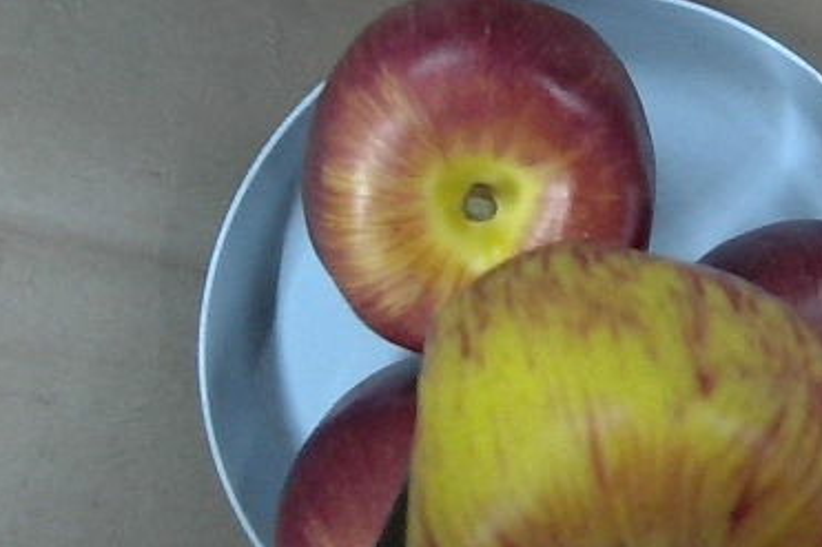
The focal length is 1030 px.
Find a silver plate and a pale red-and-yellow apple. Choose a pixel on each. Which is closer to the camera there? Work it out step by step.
Silver plate: pixel (758, 140), depth ≈ 26.4 cm
Pale red-and-yellow apple: pixel (477, 129), depth ≈ 19.4 cm
Compare the depths: 19.4 < 26.4
Closer: pale red-and-yellow apple
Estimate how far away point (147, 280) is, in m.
0.264
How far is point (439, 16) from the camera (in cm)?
20.0
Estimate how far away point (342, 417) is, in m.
0.227
